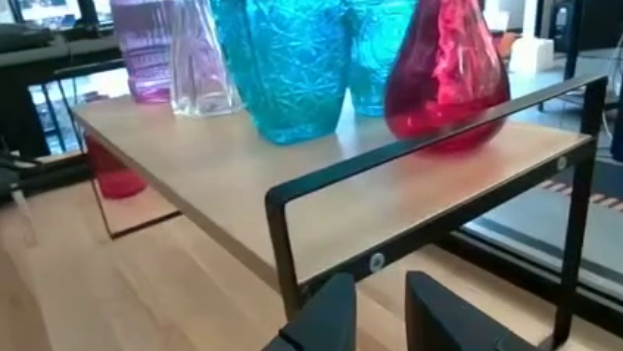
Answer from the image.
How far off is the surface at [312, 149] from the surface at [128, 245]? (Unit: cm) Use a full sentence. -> The straight-line distance between the surface at [128, 245] and the surface at [312, 149] is 31.3 centimeters.
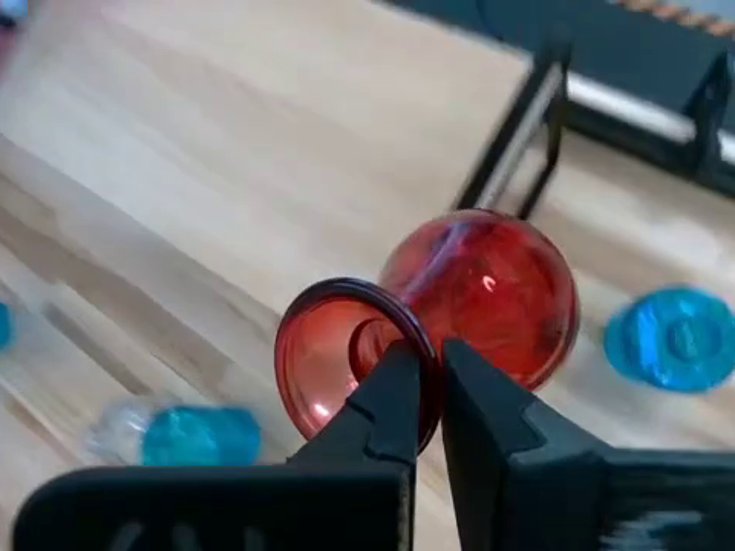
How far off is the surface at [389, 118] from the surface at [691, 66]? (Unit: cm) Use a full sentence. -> The straight-line distance between the surface at [691, 66] and the surface at [389, 118] is 26.2 centimeters.
